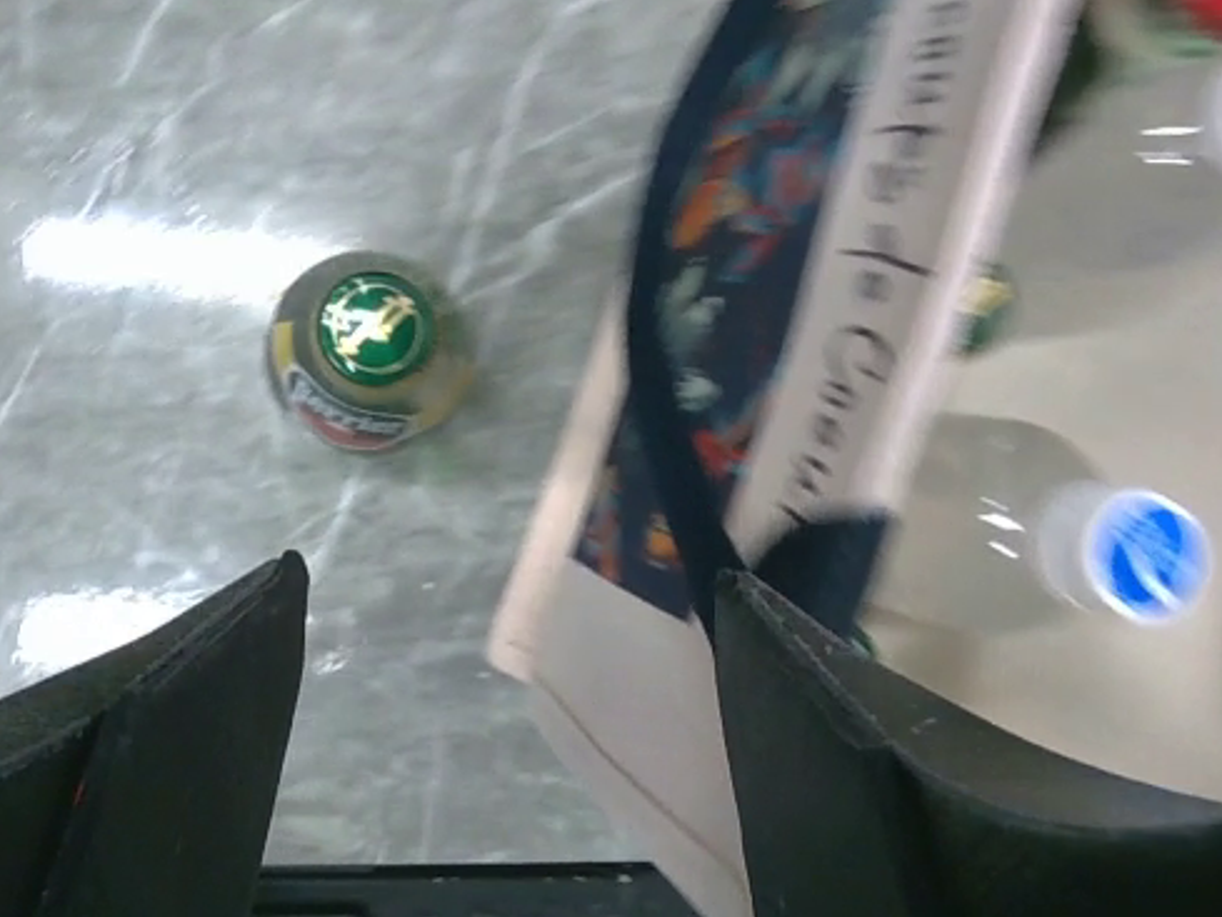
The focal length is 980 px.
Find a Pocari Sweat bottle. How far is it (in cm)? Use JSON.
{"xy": [1010, 538], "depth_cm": 24.2}
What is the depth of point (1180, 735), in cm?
28.7
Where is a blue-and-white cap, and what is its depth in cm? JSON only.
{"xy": [1148, 563], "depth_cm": 22.2}
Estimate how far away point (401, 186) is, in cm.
39.0
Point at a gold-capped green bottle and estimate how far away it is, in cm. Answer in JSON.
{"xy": [371, 353], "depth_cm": 20.8}
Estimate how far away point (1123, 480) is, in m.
0.335
